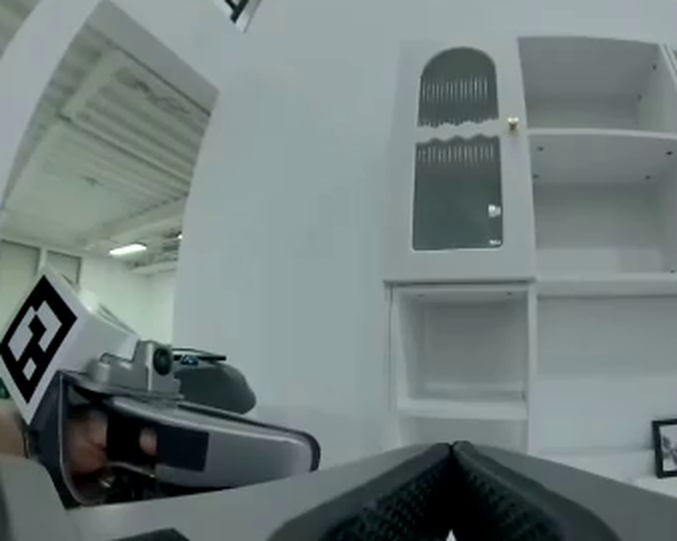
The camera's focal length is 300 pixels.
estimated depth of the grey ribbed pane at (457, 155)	58.6 cm.
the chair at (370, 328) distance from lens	Chair not found.
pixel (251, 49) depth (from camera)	167.6 cm.
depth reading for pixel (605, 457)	48.7 cm.
